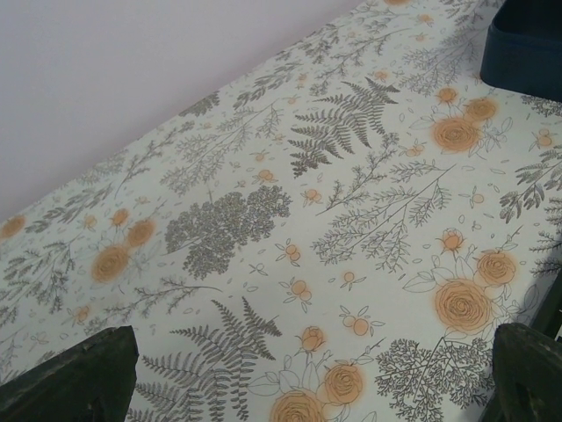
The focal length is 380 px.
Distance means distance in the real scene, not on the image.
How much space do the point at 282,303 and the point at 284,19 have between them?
0.380 m

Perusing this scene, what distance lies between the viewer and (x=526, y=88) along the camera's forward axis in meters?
0.359

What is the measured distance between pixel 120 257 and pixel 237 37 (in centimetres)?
30.3

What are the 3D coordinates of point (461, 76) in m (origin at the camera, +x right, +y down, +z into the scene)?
(0.197, -0.146, 0.400)

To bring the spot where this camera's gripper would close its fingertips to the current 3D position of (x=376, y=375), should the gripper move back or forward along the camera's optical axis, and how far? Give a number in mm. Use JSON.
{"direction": "forward", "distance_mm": 171}

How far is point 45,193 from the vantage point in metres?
0.488

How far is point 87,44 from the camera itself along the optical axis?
1.351ft

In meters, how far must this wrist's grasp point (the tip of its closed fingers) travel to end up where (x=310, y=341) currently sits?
0.209

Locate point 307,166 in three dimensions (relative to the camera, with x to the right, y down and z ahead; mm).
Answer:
(28, -45, 389)

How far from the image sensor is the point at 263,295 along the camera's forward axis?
0.324 m

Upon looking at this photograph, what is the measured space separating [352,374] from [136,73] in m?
0.400

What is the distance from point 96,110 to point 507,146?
1.463ft

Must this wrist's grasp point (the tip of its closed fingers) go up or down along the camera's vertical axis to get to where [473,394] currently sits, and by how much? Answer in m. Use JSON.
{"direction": "down", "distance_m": 0.087}

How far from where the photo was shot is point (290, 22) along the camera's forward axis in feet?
1.670

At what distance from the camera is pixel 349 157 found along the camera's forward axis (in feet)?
1.245

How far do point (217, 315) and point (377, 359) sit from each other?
13.6 cm

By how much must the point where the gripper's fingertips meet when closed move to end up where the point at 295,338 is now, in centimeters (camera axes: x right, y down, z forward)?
(0.4, 6.5, 20.2)

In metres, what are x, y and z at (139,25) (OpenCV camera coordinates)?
(-0.155, -0.203, 0.424)

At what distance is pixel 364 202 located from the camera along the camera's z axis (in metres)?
0.346

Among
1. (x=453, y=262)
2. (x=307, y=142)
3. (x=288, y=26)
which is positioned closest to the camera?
(x=453, y=262)

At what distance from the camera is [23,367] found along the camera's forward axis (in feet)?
1.146

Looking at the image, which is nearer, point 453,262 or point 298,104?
point 453,262

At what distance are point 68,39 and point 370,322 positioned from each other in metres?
0.403

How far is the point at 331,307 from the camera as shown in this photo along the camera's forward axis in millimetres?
302

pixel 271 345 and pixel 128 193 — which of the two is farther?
pixel 128 193

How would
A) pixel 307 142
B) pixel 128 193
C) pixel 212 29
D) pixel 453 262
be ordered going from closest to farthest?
pixel 453 262, pixel 307 142, pixel 128 193, pixel 212 29

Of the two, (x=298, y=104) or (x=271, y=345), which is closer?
(x=271, y=345)
